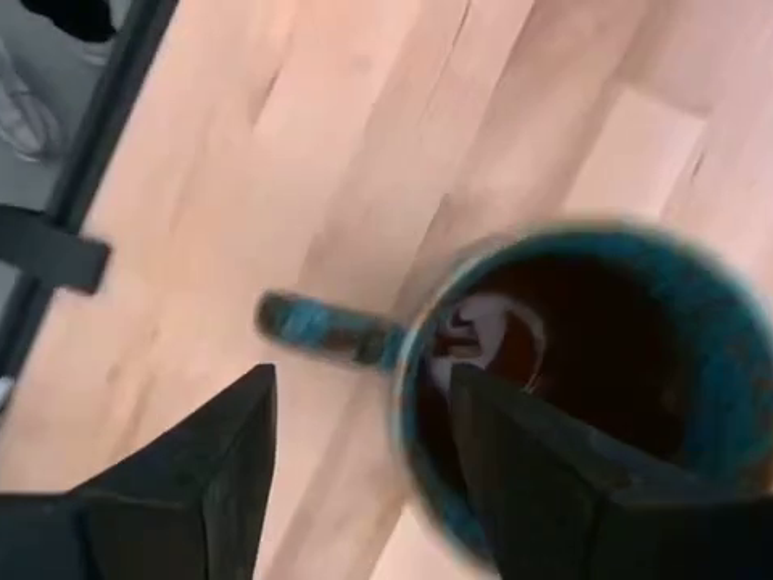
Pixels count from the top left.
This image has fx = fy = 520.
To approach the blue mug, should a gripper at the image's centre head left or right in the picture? right
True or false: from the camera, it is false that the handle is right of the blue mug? true
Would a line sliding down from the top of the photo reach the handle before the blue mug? yes
